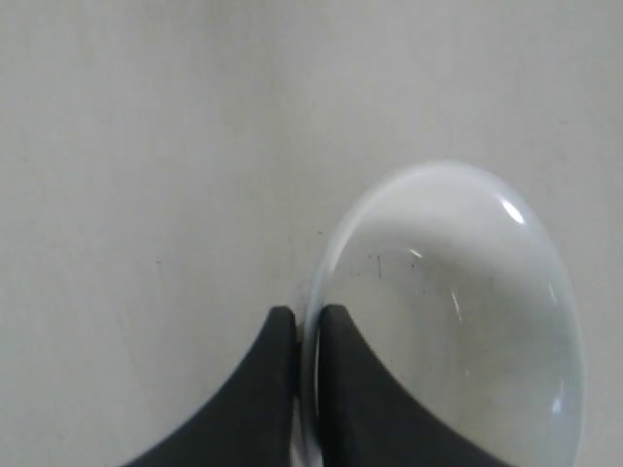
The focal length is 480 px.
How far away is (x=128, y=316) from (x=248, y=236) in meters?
0.066

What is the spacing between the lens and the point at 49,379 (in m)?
0.202

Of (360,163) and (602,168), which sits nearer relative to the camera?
(360,163)

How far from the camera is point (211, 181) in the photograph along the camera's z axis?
0.780ft

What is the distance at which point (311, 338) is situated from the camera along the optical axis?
0.100 meters

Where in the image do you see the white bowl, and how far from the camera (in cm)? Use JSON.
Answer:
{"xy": [458, 322], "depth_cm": 17.8}

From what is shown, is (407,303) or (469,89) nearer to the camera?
(407,303)

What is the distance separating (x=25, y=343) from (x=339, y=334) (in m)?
0.162

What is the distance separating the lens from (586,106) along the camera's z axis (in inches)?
14.05

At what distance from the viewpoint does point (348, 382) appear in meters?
0.081

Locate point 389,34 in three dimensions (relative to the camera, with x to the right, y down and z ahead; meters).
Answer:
(0.048, -0.108, 0.291)

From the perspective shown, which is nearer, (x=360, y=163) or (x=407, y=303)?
(x=407, y=303)

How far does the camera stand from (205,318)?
23.0cm

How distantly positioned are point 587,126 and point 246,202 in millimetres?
267

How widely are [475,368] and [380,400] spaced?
11.2 cm

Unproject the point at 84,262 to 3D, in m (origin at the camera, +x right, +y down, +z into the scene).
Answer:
(-0.099, 0.021, 0.212)

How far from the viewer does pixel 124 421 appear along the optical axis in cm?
21.2

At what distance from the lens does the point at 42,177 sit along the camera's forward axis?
0.684 feet
